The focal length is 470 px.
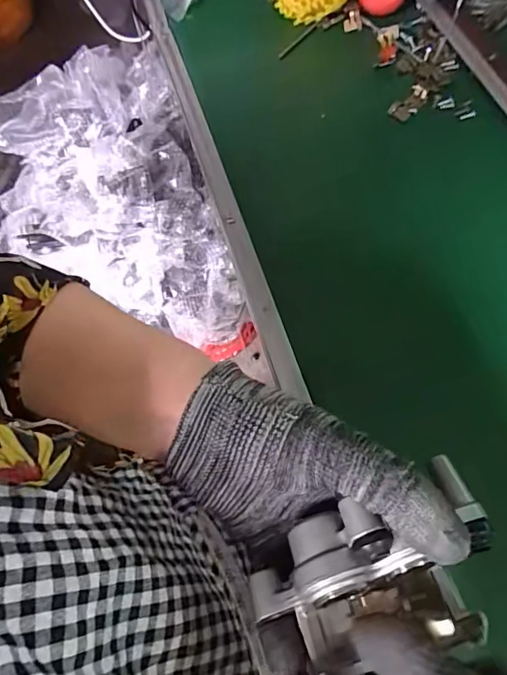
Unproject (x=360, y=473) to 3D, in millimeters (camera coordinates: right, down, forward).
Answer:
(41, 51, 182)

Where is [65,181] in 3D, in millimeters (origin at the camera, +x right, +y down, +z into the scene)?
(-277, -234, 705)

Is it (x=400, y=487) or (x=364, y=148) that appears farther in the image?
(x=364, y=148)

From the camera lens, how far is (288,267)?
525 millimetres

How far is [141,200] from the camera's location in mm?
677

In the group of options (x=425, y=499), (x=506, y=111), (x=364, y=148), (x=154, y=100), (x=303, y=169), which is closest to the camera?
(x=425, y=499)

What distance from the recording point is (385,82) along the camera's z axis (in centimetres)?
43.9

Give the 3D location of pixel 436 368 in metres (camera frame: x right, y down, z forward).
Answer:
(0.151, 0.025, 0.384)

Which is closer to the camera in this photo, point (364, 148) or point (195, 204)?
point (364, 148)

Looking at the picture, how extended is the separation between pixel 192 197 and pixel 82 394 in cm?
55.4

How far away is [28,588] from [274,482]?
93mm

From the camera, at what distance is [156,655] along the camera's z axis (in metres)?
0.217

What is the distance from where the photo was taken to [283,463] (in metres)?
0.190

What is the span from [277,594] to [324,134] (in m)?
0.441

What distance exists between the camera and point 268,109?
20.99 inches

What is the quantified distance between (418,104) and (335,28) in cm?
14.0

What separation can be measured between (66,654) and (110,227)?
590 mm

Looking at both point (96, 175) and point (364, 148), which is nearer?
point (364, 148)

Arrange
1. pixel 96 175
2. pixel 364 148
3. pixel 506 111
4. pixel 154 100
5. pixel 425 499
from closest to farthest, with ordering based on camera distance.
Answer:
1. pixel 425 499
2. pixel 506 111
3. pixel 364 148
4. pixel 96 175
5. pixel 154 100

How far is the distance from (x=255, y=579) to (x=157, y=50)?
0.757 meters

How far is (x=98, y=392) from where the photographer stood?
24.1cm

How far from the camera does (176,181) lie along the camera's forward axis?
28.45 inches

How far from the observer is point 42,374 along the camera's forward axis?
251 millimetres
